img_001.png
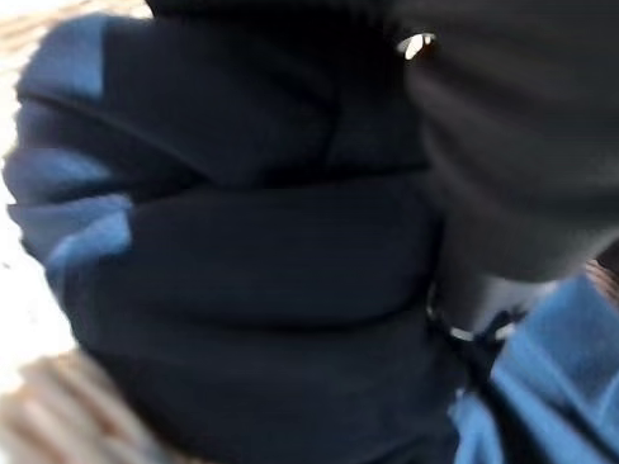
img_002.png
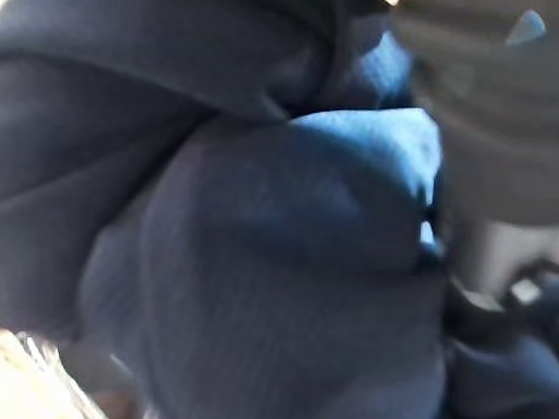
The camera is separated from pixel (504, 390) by 8.8 cm.
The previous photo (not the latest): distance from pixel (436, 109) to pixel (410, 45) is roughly 2.1 cm
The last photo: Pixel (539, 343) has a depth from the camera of 9.3 cm.
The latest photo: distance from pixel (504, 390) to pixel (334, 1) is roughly 9.4 cm
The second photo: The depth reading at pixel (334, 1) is 7.2 cm.
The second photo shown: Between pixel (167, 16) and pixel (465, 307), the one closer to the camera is pixel (167, 16).
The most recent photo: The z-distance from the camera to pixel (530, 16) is 4.9 cm.
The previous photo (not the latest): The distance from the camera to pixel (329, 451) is 9.5 cm.
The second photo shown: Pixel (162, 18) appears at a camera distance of 7.3 cm.
